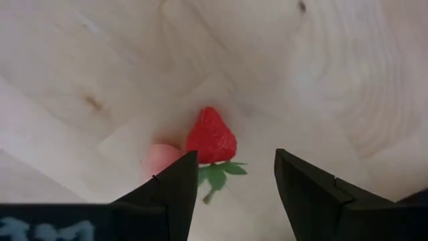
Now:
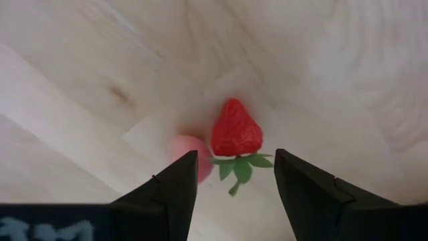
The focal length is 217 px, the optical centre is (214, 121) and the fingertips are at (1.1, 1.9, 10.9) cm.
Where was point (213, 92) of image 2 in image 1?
[188, 100]
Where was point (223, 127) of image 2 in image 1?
[199, 135]
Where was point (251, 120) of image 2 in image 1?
[226, 129]
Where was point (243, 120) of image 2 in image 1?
[218, 128]
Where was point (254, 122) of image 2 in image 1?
[229, 130]
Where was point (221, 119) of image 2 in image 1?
[197, 127]
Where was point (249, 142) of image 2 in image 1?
[224, 150]
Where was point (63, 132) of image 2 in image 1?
[32, 143]
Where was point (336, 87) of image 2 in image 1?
[305, 97]
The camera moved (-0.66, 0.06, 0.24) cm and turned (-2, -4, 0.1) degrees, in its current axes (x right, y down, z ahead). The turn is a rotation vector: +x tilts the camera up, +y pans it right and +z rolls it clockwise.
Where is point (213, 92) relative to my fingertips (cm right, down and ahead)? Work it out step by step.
Match in image 1: (188, 100)
Lens distortion: small
Corrected for the turn = (188, 100) rotated by (2, 4, -0.1) degrees = (203, 93)
Shift in x = 203 − 213 = -10 px
Pixels from centre = 203 − 214 = -11 px
Depth = (focal length × move right − pixels from centre × move ahead) / shift = (217 × (-0.66) − (-11) × 0.24) / (-10) = (-143.22 − (-2.64)) / (-10) = -140.58 / (-10) = 14.1 cm
Right of the camera = (x − centre x) × depth / focal length = (213 − 214) × 14.1 / 217 = -0.1 cm
Down from the camera = (y − centre y) × depth / focal length = (92 − 121) × 14.1 / 217 = -1.9 cm
Offset = (right, down, depth) − fingertips = (-0.1, -1.9, 14.1) − (1.1, 1.9, 10.9) = (-1.2, -3.8, 3.2) cm
If I closed now, would that point be between the fingertips? no
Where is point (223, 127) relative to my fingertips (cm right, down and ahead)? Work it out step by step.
Match in image 1: (199, 135)
Lens distortion: small
Corrected for the turn = (199, 135) rotated by (2, 4, -0.1) degrees = (214, 127)
Shift in x = 214 − 223 = -9 px, too small to triangulate
Depth by eye ≈ 13.6 cm
Right of the camera = (x − centre x) × depth / focal length = (223 − 214) × 13.6 / 217 = 0.6 cm
Down from the camera = (y − centre y) × depth / focal length = (127 − 121) × 13.6 / 217 = 0.4 cm
Offset = (right, down, depth) − fingertips = (0.6, 0.4, 13.6) − (1.1, 1.9, 10.9) = (-0.5, -1.5, 2.7) cm
If I closed now, would that point be between the fingertips? no
